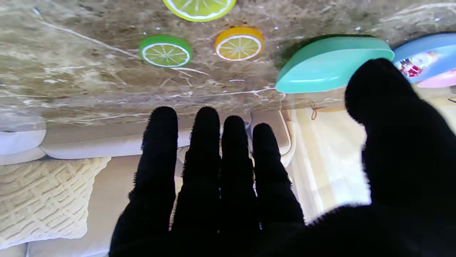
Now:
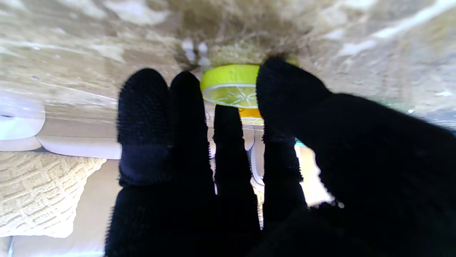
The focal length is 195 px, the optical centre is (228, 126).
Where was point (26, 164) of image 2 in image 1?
[32, 173]
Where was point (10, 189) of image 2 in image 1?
[20, 198]
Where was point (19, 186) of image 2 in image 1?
[28, 194]
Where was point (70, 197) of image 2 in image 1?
[80, 197]
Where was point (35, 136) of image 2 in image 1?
[38, 147]
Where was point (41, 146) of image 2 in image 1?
[45, 154]
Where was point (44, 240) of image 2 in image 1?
[60, 242]
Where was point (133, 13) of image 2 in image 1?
out of view
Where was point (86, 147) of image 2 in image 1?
[89, 148]
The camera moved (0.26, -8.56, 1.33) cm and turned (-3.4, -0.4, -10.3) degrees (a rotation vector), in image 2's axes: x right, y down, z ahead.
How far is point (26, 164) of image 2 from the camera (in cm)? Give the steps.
In image 1: (32, 173)
Lens distortion: too large to triangulate
Estimated depth ≈ 43.3 cm
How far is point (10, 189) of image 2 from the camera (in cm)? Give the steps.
In image 1: (20, 198)
Lens distortion: too large to triangulate
Estimated depth ≈ 40.4 cm
